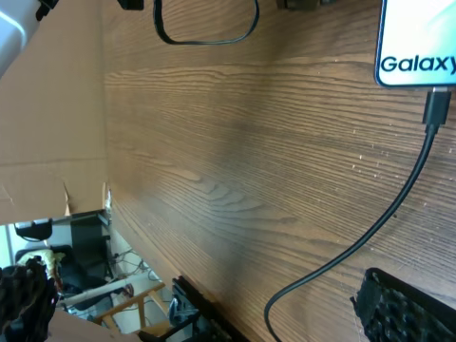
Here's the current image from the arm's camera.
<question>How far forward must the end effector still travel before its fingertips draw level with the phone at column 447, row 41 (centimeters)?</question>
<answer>Approximately 12.6 cm.</answer>
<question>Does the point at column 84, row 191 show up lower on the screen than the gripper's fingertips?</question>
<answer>No.</answer>
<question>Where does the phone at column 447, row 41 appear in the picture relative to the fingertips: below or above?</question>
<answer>The phone at column 447, row 41 appears above the fingertips in the picture.</answer>
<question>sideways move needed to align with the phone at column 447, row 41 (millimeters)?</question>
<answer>About 139 mm right.</answer>
